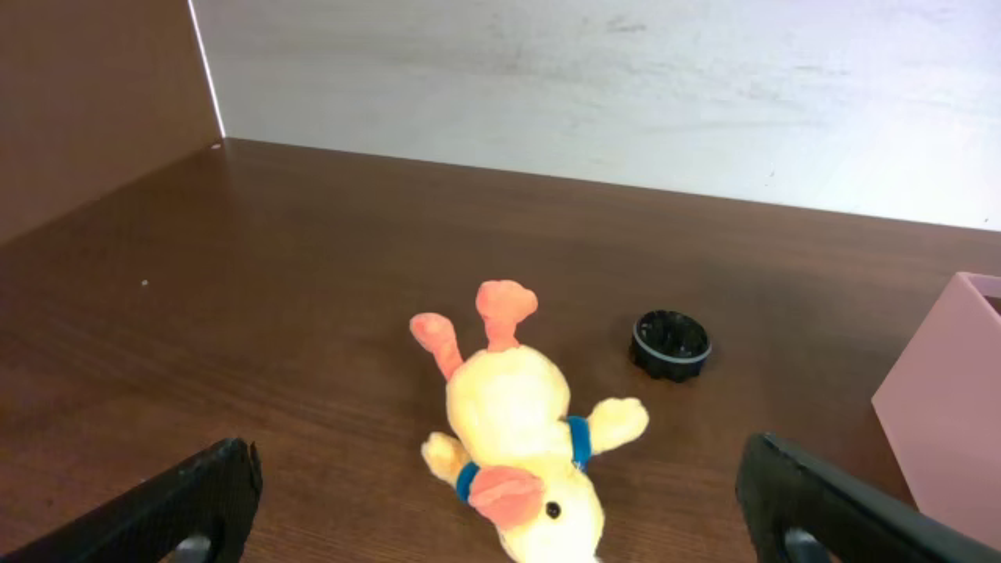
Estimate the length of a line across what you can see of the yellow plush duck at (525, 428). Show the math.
True span ≈ 14.4 cm
Opposite edges: (415, 316), (599, 503)
Apparent span = sqrt((599 - 415)^2 + (503 - 316)^2) = 262 px
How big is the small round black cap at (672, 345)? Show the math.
True span ≈ 5.1 cm
Opposite edges: (633, 339), (710, 352)
Apparent span = sqrt((710 - 633)^2 + (352 - 339)^2) = 78 px
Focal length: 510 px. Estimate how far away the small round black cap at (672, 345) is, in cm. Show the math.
Depth = focal length * true span / apparent span = 510 * 5.1 / 78 = 33.3 cm
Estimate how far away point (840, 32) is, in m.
0.48
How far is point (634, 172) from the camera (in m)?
0.60
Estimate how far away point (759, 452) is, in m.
0.09
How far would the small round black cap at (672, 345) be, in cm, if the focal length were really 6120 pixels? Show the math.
Depth = focal length * true span / apparent span = 6120 * 5.1 / 78 = 400.2 cm
